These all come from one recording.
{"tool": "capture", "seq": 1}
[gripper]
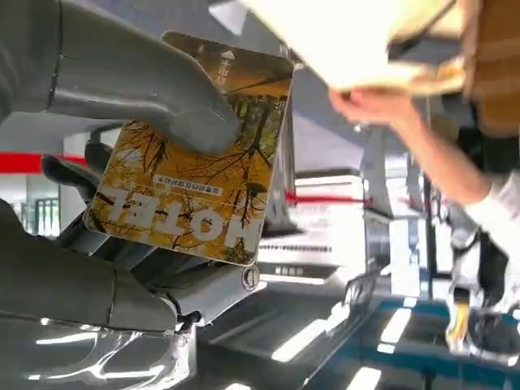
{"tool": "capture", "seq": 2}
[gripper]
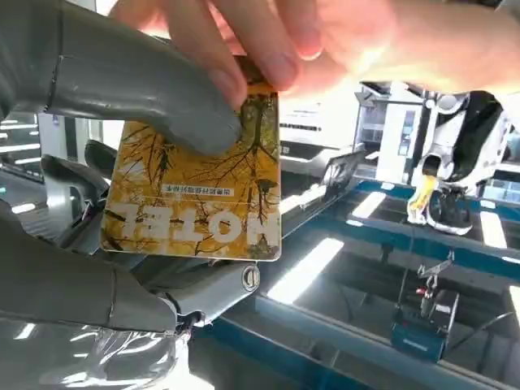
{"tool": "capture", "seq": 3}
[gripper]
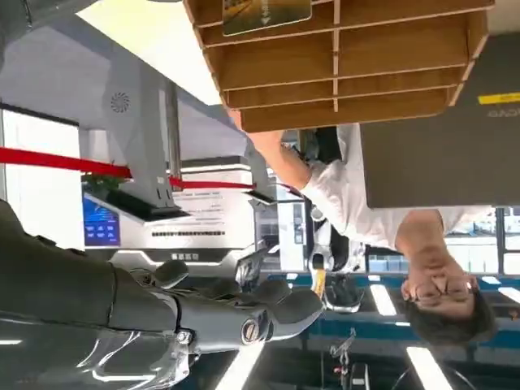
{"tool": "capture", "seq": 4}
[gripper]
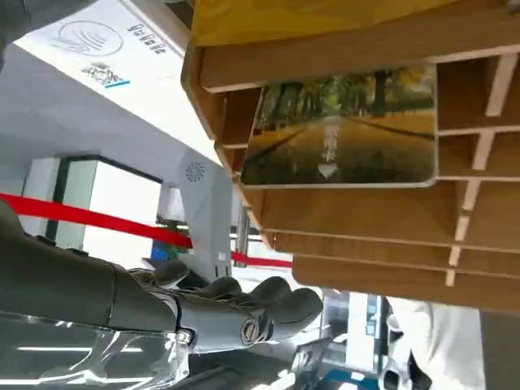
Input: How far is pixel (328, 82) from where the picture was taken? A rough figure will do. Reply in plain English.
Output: The camera depth at pixel (328, 82) is 0.12 metres.
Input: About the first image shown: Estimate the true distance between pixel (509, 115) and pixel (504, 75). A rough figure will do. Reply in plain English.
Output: The distance of pixel (509, 115) from pixel (504, 75) is about 0.03 metres.
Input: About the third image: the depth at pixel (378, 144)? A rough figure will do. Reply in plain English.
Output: The distance from the camera to pixel (378, 144) is 0.44 metres.
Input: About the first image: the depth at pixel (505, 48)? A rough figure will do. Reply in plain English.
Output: Pixel (505, 48) lies at roughly 0.19 metres from the camera.
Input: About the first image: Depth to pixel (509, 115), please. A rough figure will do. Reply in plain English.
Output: In camera coordinates, pixel (509, 115) has a depth of 0.22 metres.
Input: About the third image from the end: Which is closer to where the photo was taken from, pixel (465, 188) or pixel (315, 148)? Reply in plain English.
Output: Weighing pixel (465, 188) against pixel (315, 148) for camera distance, the nearer is pixel (465, 188).
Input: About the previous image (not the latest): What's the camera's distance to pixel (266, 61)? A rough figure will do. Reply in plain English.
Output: Pixel (266, 61) lies at roughly 0.31 metres from the camera.
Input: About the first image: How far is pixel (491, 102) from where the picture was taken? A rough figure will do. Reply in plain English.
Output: Pixel (491, 102) is at a depth of 0.23 metres.
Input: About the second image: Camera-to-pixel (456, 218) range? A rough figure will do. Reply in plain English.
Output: The depth of pixel (456, 218) is 1.92 metres.
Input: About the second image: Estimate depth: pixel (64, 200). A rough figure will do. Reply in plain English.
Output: The estimated depth of pixel (64, 200) from the camera is 3.44 metres.
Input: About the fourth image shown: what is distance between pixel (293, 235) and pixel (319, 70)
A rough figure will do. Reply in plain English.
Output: Pixel (319, 70) lies at a distance from pixel (293, 235) of about 0.13 metres.
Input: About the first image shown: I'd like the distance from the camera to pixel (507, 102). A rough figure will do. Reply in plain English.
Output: The z-distance from the camera to pixel (507, 102) is 0.22 metres.
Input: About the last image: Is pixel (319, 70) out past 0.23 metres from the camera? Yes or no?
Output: no
